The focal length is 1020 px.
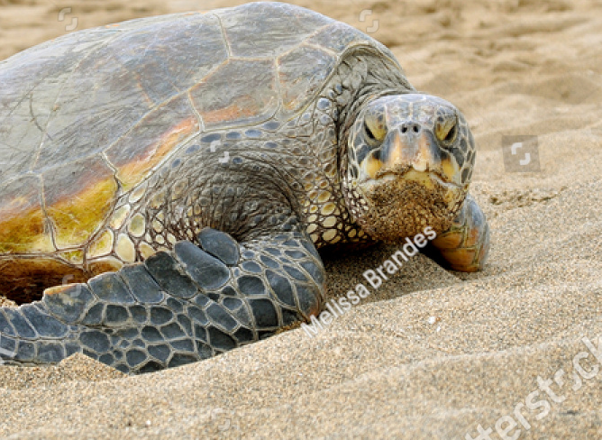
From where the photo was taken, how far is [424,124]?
2832 mm

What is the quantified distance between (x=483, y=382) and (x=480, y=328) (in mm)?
312

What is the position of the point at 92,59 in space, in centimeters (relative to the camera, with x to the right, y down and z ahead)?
(-68, -52, 328)

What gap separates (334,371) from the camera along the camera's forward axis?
2346mm

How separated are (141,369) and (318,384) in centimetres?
49

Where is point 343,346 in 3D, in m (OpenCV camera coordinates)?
(0.10, 0.30, 2.45)

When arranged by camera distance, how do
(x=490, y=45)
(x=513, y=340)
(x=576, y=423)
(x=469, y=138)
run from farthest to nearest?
1. (x=490, y=45)
2. (x=469, y=138)
3. (x=513, y=340)
4. (x=576, y=423)

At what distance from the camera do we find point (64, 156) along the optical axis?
300cm

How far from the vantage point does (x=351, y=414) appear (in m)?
2.15

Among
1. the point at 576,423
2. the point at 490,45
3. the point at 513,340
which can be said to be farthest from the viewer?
the point at 490,45

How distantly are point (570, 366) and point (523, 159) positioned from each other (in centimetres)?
224

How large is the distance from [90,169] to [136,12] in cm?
406

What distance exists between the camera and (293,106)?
10.1ft

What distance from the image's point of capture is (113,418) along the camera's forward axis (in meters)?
2.15

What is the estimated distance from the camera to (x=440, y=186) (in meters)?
2.89

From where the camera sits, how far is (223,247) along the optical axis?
2796 millimetres

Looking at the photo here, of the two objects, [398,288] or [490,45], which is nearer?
[398,288]

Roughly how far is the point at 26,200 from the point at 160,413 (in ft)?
3.34

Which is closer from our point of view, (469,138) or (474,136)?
(469,138)

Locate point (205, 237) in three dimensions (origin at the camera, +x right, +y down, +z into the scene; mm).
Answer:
(-265, 48, 2835)

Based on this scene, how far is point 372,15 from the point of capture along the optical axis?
6.81 m

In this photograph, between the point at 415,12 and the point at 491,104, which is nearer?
the point at 491,104

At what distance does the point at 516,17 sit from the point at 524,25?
0.88ft
